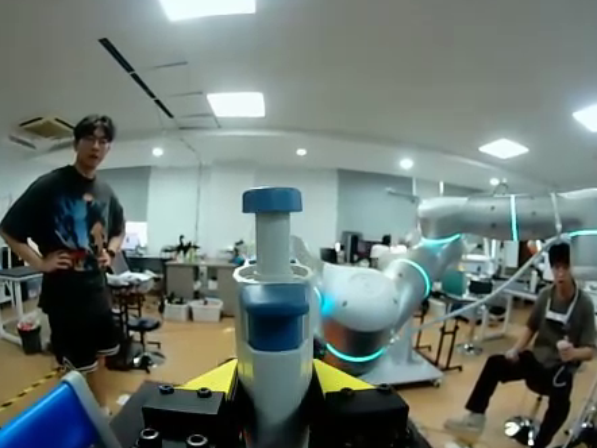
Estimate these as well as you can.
Input: How far is the point at (420, 375) to the point at (287, 24) in feet? Tell me briefly.
Output: Somewhere around 9 ft.
Input: I want to know how far the point at (420, 375) is from the camera. [feet] Tell me briefly.
Output: 7 ft, roughly.
Input: Tell me how far into the scene the point at (126, 153) sits, measured from the camera. [feet] Tell me briefly.
Output: Estimated at 13 ft.
Input: If I'm looking through this camera, how far away is the point at (53, 104) in feet? Tell me briefly.
Output: Close to 7 ft.
Input: Determine the distance from the point at (393, 89) to the point at (53, 104). [feet] Answer in a sentence.
Output: It comes to 12 ft.
Input: For this image, determine the depth of the point at (287, 24). [feet] Answer in a sentence.
Output: That's 5 ft.
Input: Please tell me the depth of the point at (288, 166) as seen from the camera. [feet] Tell me briefly.
Output: Somewhere near 18 ft.
Input: Along the viewing direction, how far away is the point at (393, 89) in feet? Answer in a sentence.
Output: That's 8 ft.
